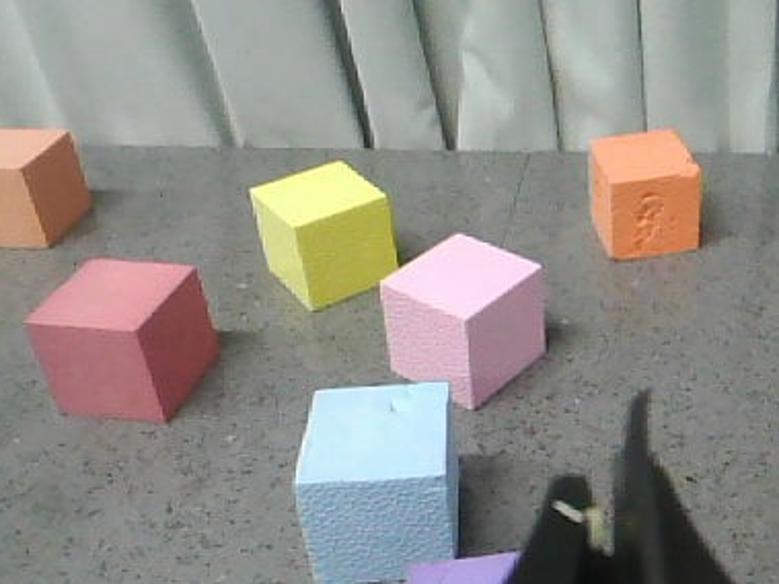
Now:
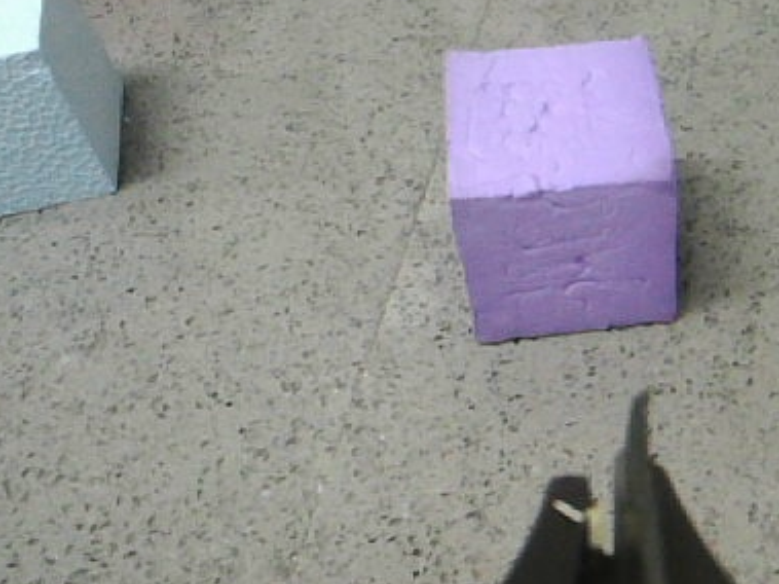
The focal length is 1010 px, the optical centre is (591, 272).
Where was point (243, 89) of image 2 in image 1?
[225, 559]
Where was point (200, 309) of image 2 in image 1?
out of view
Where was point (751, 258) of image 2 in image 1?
out of view
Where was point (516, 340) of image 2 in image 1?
out of view
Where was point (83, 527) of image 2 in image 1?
out of view
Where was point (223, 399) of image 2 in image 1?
out of view
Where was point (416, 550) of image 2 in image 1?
out of view
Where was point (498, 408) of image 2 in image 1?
out of view
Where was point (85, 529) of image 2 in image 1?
out of view
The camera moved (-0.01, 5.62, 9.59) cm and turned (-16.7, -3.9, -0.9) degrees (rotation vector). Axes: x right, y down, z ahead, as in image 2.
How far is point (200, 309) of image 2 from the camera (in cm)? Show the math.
Match in image 1: out of view, so can't triangulate
Depth by eye ≈ 30.9 cm
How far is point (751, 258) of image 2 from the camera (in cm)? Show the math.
Match in image 1: out of view, so can't triangulate
Depth by eye ≈ 31.1 cm
